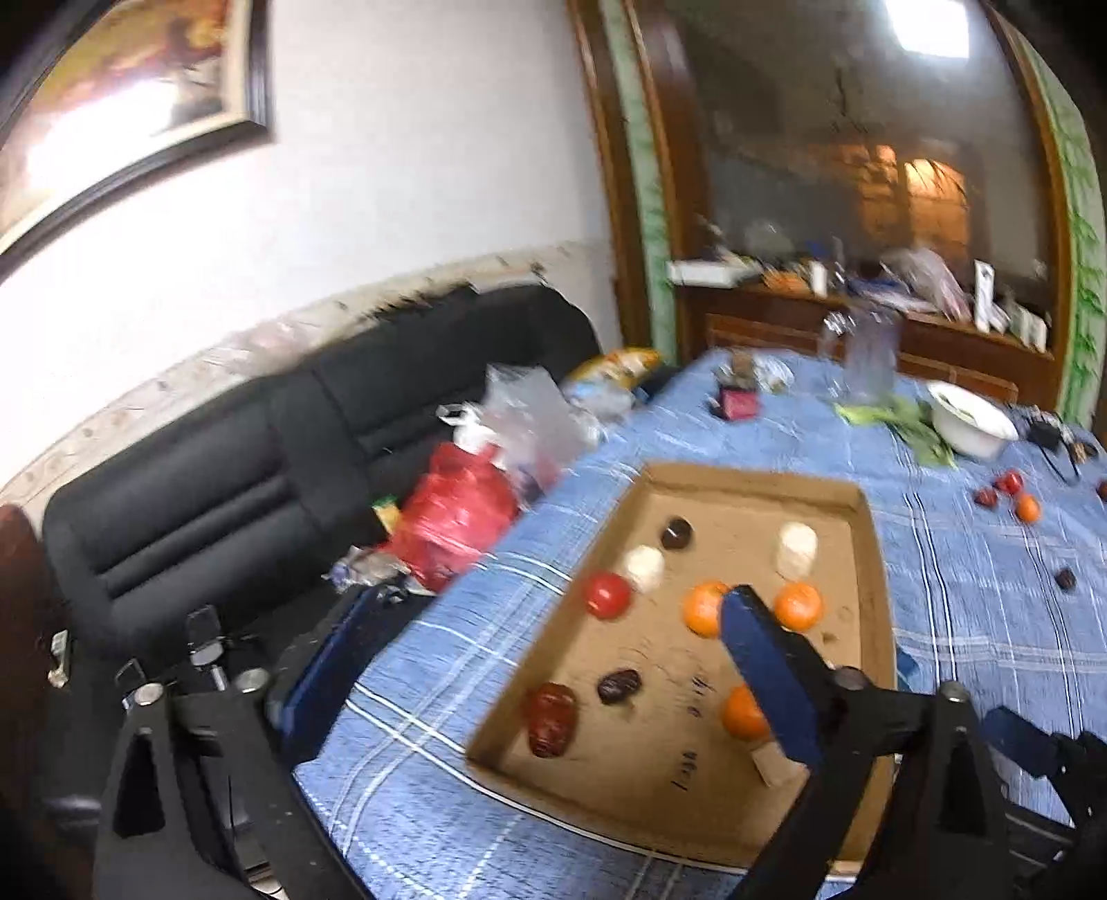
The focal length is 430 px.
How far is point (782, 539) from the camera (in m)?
0.272
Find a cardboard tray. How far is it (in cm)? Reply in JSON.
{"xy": [651, 773], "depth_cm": 17.5}
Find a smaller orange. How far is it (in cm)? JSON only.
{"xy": [701, 604], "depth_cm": 24.3}
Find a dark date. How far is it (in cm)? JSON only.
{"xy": [616, 685], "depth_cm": 21.4}
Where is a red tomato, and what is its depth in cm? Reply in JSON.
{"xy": [605, 592], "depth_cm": 26.7}
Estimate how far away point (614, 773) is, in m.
0.179
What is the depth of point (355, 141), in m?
0.906
